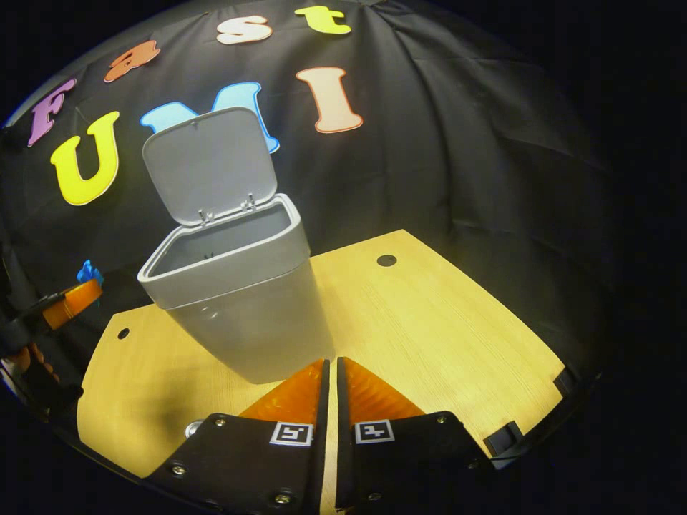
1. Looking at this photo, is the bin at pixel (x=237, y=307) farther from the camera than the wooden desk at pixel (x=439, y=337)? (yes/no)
no
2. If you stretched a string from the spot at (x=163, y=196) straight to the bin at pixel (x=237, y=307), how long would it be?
They're about 26.9 centimetres apart.
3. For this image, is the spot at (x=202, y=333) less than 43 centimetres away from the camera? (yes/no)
yes
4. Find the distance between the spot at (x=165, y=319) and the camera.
Roughly 47.6 centimetres from the viewpoint.
